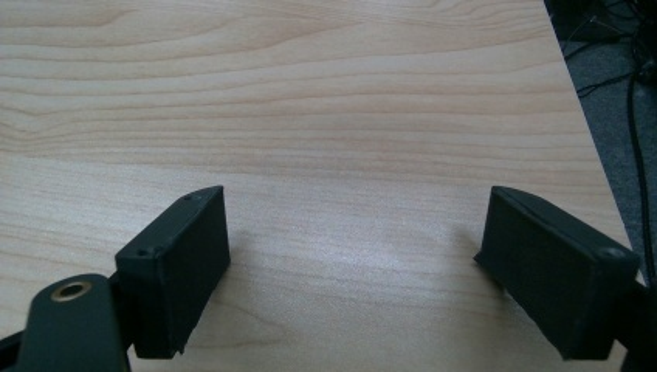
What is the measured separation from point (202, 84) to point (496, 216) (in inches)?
4.68

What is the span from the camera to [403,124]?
0.419 feet

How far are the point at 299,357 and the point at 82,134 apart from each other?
113mm

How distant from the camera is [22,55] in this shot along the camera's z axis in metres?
0.15

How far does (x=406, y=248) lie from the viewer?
104 mm

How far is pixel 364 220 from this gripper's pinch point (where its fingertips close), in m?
0.007

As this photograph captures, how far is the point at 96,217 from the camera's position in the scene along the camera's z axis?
109 mm

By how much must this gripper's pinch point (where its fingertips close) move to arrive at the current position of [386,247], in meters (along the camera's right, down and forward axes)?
(0.009, 0.013, -0.008)

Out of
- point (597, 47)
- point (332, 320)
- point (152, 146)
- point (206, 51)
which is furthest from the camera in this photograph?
point (597, 47)

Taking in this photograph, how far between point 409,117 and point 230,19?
0.10 meters

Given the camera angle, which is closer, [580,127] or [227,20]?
[580,127]

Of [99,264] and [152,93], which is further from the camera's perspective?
[152,93]

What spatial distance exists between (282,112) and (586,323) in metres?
0.11

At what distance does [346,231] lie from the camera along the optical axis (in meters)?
0.11

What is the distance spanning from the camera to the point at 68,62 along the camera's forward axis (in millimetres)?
144

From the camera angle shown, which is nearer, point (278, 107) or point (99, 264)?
point (99, 264)

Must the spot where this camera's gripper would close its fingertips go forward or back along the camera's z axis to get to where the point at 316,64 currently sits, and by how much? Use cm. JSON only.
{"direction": "forward", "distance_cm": 3.1}

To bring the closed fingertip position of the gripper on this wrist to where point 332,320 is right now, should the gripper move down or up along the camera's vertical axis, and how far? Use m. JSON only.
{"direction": "down", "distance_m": 0.031}

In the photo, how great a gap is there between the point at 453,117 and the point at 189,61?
112 mm

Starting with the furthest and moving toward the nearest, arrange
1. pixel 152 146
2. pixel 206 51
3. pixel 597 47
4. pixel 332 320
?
pixel 597 47 > pixel 206 51 > pixel 152 146 > pixel 332 320

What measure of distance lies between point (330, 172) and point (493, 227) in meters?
0.06

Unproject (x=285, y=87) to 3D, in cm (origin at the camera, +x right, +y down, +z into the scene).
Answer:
(-1.7, -4.0, 13.7)

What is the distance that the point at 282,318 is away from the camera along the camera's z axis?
94mm

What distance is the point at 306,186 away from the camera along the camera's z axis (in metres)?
0.12

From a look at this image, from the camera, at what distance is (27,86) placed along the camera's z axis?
0.14m

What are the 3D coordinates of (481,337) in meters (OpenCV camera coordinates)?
(0.042, 0.042, 0.092)

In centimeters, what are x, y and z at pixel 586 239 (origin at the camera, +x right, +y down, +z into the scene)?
(4.8, 1.0, 6.2)
